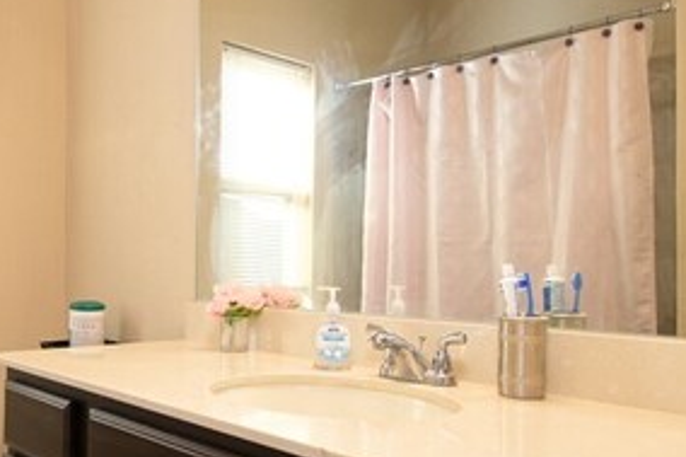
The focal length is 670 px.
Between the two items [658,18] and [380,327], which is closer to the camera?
[658,18]

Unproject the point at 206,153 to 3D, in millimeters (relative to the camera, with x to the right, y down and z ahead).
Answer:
(-395, -211, 1874)

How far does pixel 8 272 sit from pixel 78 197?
37cm

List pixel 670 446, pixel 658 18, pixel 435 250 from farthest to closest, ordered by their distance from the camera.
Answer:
pixel 435 250
pixel 658 18
pixel 670 446

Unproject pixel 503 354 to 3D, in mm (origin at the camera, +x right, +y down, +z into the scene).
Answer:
(256, 211, 1180)

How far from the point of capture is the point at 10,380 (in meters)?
1.42

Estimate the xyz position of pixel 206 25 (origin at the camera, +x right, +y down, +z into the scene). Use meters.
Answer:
(-0.39, -0.57, 1.87)

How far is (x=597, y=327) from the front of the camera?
120 centimetres

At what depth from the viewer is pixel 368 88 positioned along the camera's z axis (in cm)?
157

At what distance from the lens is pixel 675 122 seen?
1.16 m

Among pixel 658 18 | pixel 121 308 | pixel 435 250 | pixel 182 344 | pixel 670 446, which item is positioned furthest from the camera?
pixel 121 308

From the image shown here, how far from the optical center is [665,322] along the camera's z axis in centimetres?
113

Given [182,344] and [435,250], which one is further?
[182,344]

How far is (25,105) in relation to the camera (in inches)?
90.3

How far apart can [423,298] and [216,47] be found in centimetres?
93

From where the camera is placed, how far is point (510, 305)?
1235 mm

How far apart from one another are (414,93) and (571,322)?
58 cm

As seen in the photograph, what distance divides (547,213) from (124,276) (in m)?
1.37

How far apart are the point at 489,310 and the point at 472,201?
217 mm

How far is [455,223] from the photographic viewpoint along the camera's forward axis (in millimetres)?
1413

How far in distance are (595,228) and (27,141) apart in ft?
6.28

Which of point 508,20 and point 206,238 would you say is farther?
point 206,238

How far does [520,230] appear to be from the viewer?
4.32 feet
